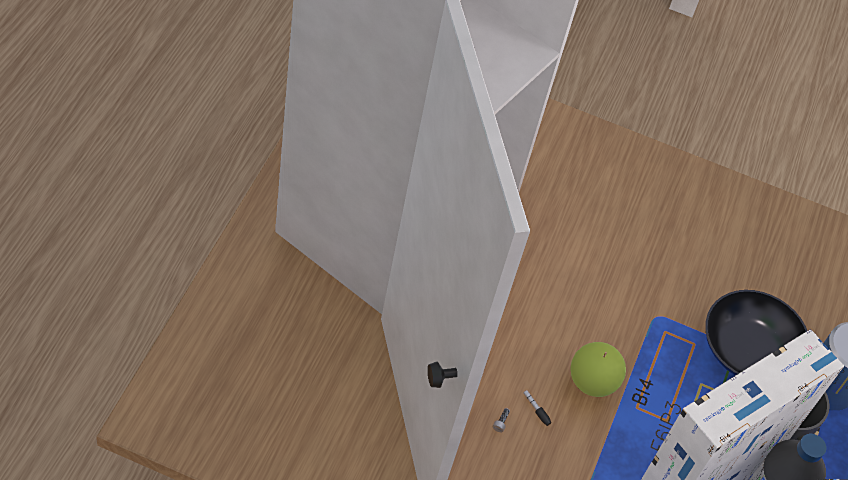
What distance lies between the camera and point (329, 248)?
1.843 m

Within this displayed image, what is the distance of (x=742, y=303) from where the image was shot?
191.9cm

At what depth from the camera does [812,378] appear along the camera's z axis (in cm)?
155.2

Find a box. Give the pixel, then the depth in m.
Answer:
[747,415], 1.515 m

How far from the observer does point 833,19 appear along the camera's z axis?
3396 millimetres

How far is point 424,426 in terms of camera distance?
1.660 metres

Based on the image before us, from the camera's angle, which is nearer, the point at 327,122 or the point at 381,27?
the point at 381,27

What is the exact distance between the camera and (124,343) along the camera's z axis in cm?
265.1

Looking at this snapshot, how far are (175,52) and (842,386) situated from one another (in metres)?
1.753

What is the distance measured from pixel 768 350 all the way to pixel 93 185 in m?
1.486

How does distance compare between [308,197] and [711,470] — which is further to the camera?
[308,197]

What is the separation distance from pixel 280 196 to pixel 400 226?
232 mm

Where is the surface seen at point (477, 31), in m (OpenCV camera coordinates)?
(0.066, -0.257, 1.758)

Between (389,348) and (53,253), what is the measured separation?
1.147m

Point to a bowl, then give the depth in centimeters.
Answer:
[749, 328], 191.8 centimeters

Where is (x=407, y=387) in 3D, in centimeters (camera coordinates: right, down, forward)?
(-2.0, 17.9, 173.2)

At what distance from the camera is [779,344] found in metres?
1.906

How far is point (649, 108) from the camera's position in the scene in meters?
3.157

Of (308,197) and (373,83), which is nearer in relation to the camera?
(373,83)
